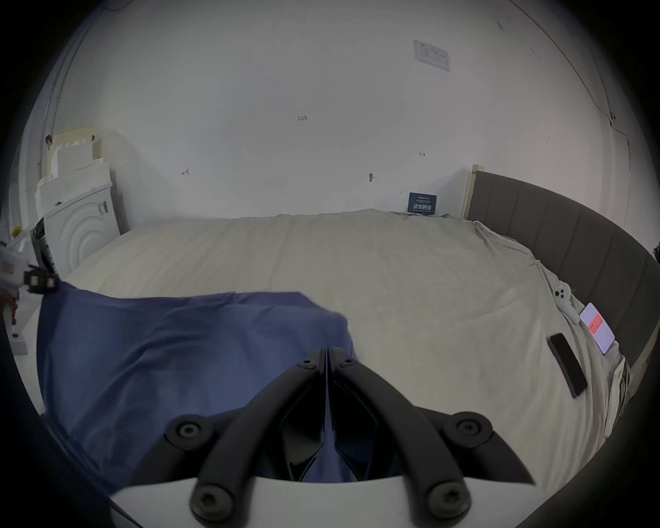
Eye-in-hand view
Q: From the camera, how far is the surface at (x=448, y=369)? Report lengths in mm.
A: 220 millimetres
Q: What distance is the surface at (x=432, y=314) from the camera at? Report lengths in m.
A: 0.314 metres
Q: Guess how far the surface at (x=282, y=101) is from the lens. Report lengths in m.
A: 0.678 metres
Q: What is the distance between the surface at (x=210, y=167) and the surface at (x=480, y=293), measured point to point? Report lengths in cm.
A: 117.7 centimetres
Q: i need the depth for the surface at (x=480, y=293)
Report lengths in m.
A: 0.354 metres
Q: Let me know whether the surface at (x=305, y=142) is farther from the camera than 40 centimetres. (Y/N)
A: Y
